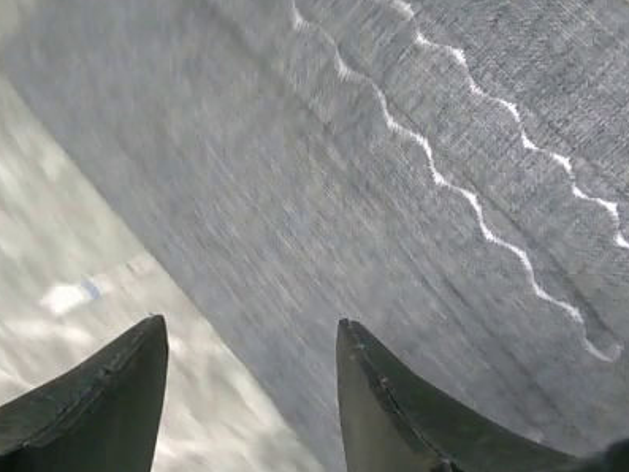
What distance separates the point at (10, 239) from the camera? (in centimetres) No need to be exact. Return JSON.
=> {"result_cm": 26}
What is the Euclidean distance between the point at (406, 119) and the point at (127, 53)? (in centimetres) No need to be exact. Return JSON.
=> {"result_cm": 11}
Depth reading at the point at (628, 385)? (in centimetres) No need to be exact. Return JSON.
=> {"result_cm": 20}
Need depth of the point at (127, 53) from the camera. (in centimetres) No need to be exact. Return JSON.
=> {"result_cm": 24}
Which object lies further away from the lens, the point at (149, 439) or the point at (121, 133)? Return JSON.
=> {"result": "point at (121, 133)"}
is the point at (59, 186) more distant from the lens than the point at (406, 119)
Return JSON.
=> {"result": true}
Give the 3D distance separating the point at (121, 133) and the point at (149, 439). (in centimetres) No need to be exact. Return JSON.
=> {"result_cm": 15}
